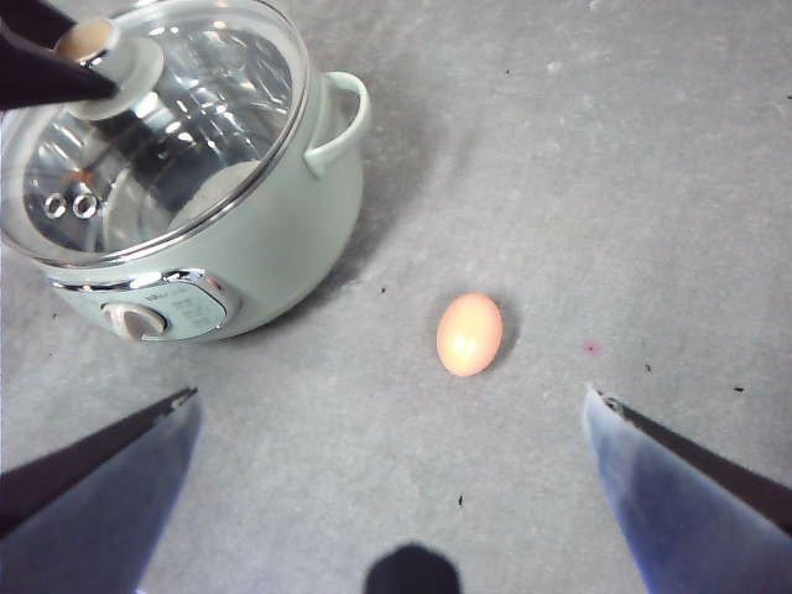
[INFO] the small reddish-brown oval egg camera depth: 36.4 centimetres
[INFO] the small reddish-brown oval egg grasp width: 4.5 centimetres
